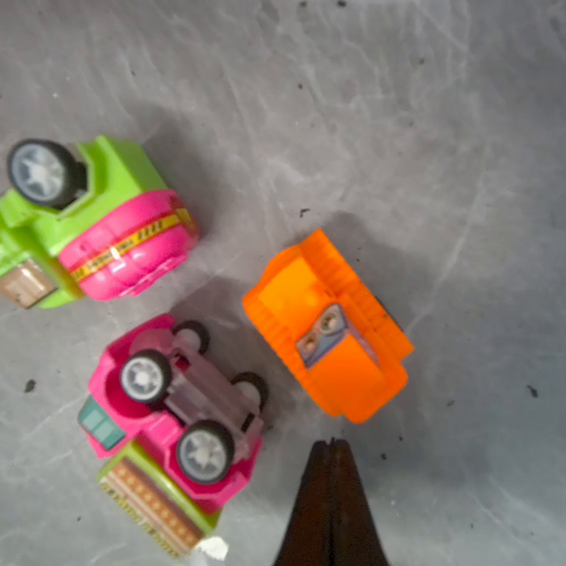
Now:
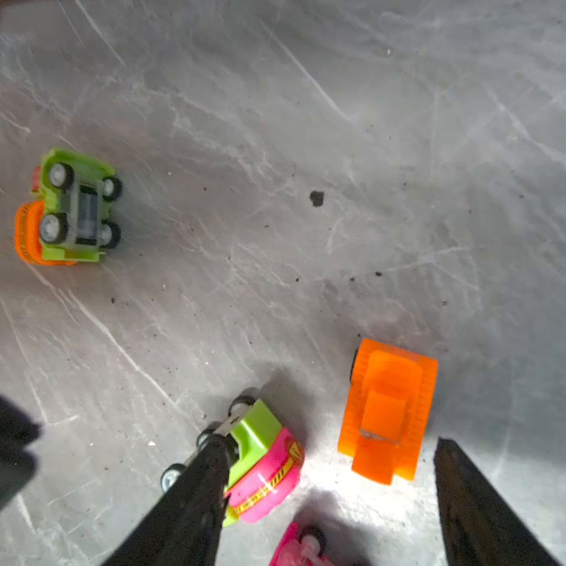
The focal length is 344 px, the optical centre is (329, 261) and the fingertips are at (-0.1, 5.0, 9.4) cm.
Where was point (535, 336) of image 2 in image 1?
[518, 122]
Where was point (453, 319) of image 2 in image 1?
[427, 85]
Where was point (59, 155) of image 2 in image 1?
out of view
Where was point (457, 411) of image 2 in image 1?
[410, 203]
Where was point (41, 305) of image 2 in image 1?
out of view
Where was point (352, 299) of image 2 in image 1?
[298, 33]
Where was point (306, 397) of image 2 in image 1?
[211, 164]
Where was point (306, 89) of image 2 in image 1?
out of view
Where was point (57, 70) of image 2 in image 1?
out of view
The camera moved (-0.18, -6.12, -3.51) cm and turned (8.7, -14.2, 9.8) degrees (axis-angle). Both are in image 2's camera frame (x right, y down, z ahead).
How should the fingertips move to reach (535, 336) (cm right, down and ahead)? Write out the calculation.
Same point in image 1: (518, 122)
Lens distortion: small
Corrected for the turn = (518, 122) rotated by (-8.7, 14.2, -9.8) degrees = (604, 120)
Disparity in y = 120 − 336 = -216 px
Pixels from centre = 120 − 261 = -141 px
Depth = (focal length × move down − pixels from centre × move ahead) ÷ disparity = (344 × (-6.12) − (-141) × (-3.51)) ÷ (-216) = (-2105.28 − 494.91) ÷ (-216) = -2600.19 ÷ (-216) = 12.0 cm
Right of the camera = (x − centre x) × depth ÷ focal length = (535 − 329) × 12.0 ÷ 344 = 7.2 cm
Down from the camera = (y − centre y) × depth ÷ focal length = (336 − 261) × 12.0 ÷ 344 = 2.6 cm
From the fingertips = (right, down, depth) − fingertips = (7.2, 2.6, 12.0) − (-0.1, 5.0, 9.4) = (7.3, -2.4, 2.6) cm
If I closed now, would that point be between the fingertips? no
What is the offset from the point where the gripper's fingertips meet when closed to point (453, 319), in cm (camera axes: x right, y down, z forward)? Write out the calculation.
Same point in image 1: (427, 85)
Lens distortion: small
Corrected for the turn = (427, 85) rotated by (-8.7, 14.2, -9.8) degrees = (488, 112)
Disparity in y = 112 − 319 = -207 px
Pixels from centre = 112 − 261 = -149 px
Depth = (focal length × move down − pixels from centre × move ahead) ÷ disparity = (344 × (-6.12) − (-149) × (-3.51)) ÷ (-207) = (-2105.28 − 522.99) ÷ (-207) = -2628.27 ÷ (-207) = 12.7 cm
Right of the camera = (x − centre x) × depth ÷ focal length = (453 − 329) × 12.7 ÷ 344 = 4.6 cm
Down from the camera = (y − centre y) × depth ÷ focal length = (319 − 261) × 12.7 ÷ 344 = 2.1 cm
From the fingertips = (right, down, depth) − fingertips = (4.6, 2.1, 12.7) − (-0.1, 5.0, 9.4) = (4.7, -2.9, 3.3) cm
If I closed now, would that point be between the fingertips? no
